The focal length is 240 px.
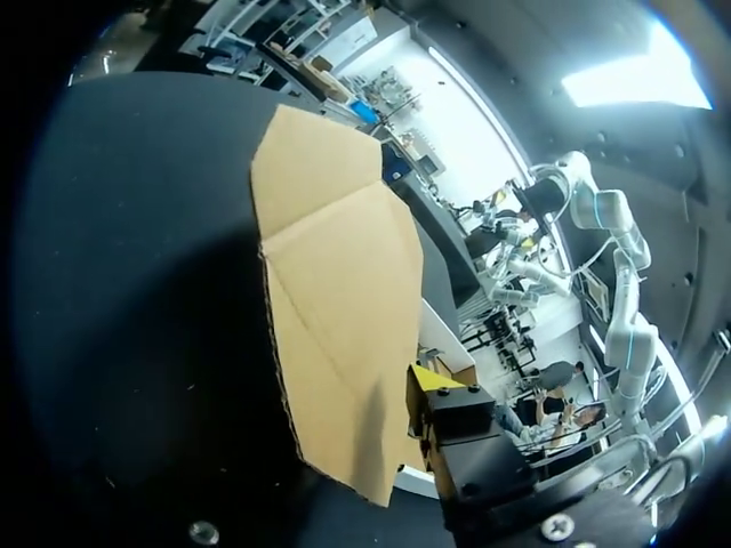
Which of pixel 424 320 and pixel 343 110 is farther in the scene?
pixel 343 110

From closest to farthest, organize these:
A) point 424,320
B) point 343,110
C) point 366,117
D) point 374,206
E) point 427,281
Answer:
point 374,206
point 424,320
point 427,281
point 343,110
point 366,117

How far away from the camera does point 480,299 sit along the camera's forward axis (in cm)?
195.0

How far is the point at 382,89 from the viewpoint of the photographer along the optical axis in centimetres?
354.3

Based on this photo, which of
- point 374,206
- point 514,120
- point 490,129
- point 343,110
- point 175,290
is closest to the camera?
point 175,290

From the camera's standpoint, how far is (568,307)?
15.194 feet

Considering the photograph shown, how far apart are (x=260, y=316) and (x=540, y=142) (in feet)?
16.479

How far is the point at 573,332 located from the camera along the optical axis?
14.914 ft

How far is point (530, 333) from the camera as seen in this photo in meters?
5.122

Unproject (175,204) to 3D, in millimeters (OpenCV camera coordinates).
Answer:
(-143, -55, 120)

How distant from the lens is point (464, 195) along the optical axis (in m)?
4.285

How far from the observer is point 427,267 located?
52.2 centimetres

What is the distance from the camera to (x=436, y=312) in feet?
1.382

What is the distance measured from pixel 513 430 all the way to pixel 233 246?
2.175m

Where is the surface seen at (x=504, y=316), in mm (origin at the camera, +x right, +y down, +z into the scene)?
(1144, 308, 1918)

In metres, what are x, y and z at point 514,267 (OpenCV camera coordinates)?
(0.868, -0.092, 1.330)

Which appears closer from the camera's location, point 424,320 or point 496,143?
point 424,320

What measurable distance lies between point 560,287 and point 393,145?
146.38 inches

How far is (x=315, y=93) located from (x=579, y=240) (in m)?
5.394

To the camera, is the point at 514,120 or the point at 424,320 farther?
the point at 514,120

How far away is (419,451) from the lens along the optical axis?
189mm

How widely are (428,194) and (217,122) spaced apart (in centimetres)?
154.3

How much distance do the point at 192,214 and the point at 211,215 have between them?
0.056ft
